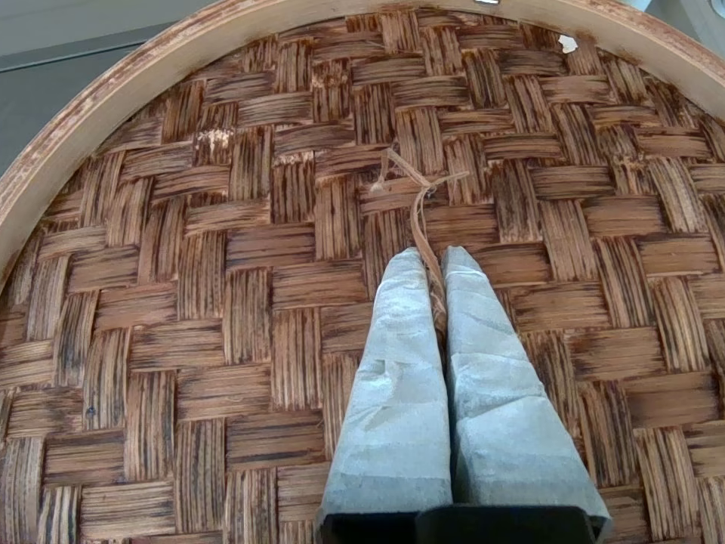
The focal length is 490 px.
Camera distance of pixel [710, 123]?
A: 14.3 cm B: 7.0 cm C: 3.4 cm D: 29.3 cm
A: 14.3 cm
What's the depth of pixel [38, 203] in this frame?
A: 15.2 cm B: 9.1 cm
A: 15.2 cm
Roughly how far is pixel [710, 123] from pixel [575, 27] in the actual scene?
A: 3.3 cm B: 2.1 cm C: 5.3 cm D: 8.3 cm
C: 5.3 cm
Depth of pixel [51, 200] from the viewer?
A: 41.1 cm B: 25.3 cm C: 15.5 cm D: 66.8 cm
C: 15.5 cm
